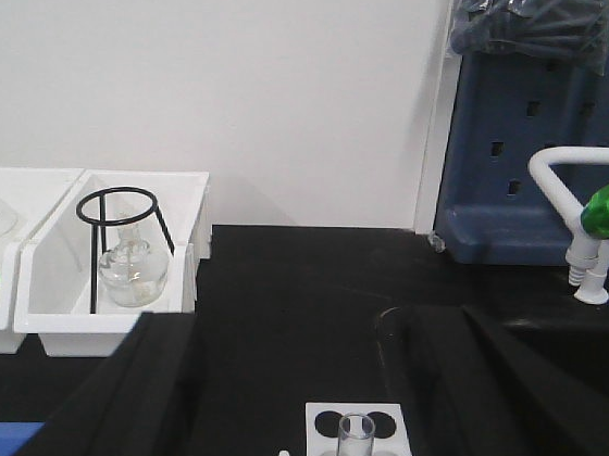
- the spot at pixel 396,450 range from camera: 36.4 centimeters
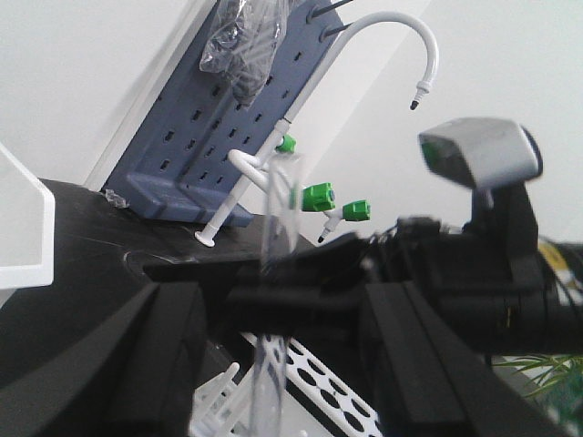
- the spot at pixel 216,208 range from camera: 94.6 centimeters
